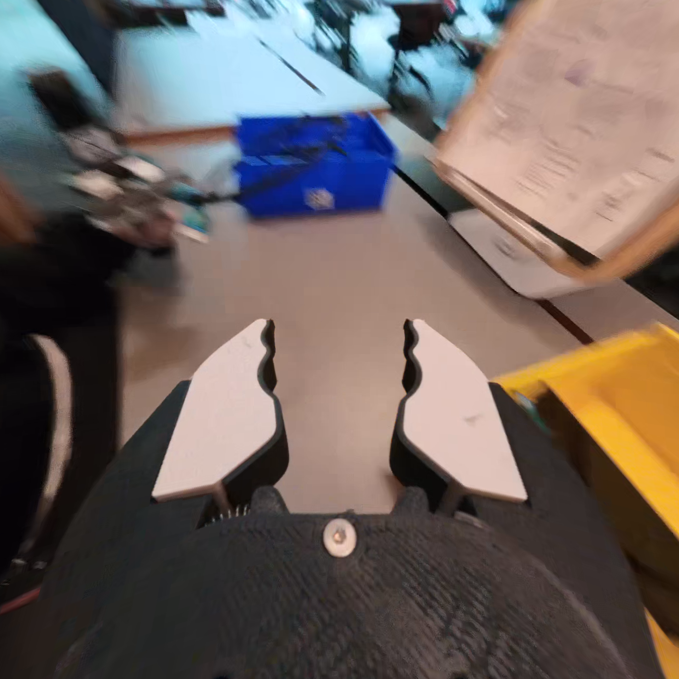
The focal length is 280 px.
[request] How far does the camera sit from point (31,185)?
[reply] Roughly 197.8 centimeters.
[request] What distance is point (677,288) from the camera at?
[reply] Roughly 150.9 centimeters.
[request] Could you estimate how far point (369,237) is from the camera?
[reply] Roughly 52.5 centimeters.
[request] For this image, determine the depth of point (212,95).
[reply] Roughly 87.9 centimeters.
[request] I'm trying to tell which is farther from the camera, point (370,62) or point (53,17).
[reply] Point (370,62).
